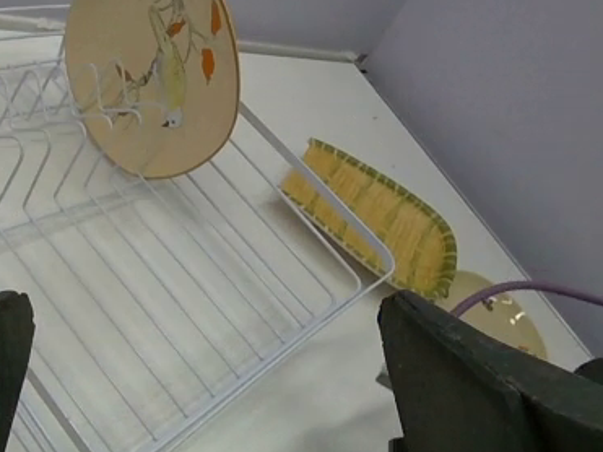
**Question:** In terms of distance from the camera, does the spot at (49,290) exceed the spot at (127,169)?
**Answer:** no

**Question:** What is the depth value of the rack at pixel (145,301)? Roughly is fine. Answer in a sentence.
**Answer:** From the viewpoint of this photo, the rack at pixel (145,301) is 505 millimetres away.

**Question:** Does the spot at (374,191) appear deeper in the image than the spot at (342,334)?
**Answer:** yes

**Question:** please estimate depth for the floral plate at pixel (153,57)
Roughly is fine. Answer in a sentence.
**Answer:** The floral plate at pixel (153,57) appears at a camera distance of 519 millimetres.

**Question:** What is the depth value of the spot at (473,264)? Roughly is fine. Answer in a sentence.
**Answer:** The camera is separated from the spot at (473,264) by 808 millimetres.

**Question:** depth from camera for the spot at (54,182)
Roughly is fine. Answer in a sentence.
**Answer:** The spot at (54,182) appears at a camera distance of 535 millimetres.

